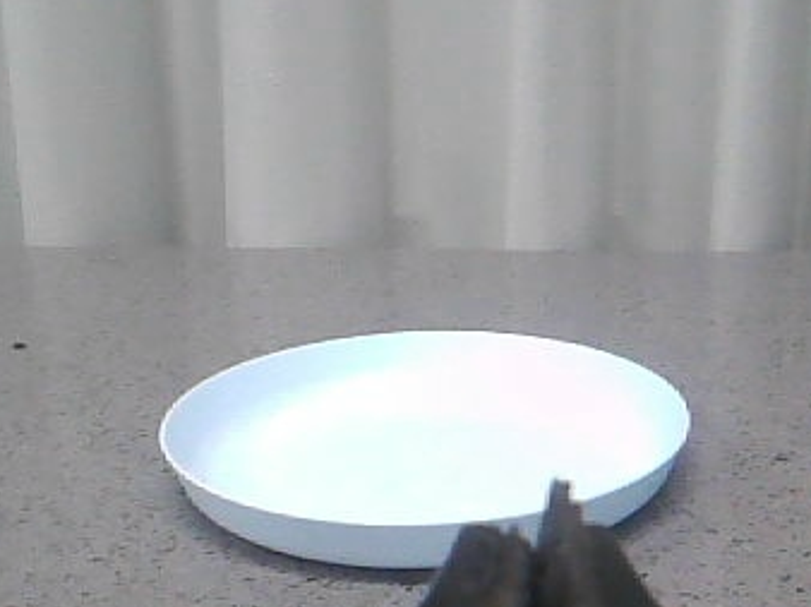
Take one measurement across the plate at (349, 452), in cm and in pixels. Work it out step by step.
Real size: about 17.2 cm
Edge pixels: (164, 449), (677, 449)
Size in pixels = 677 - 164 = 513 px
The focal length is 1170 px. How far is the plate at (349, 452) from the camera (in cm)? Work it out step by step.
Depth = focal length * real size / size in pixels = 1170 * 17.2 / 513 = 39.2 cm
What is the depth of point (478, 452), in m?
0.43
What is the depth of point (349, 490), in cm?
40.0
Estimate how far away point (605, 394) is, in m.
0.46
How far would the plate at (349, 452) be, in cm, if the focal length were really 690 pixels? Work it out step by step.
Depth = focal length * real size / size in pixels = 690 * 17.2 / 513 = 23.1 cm
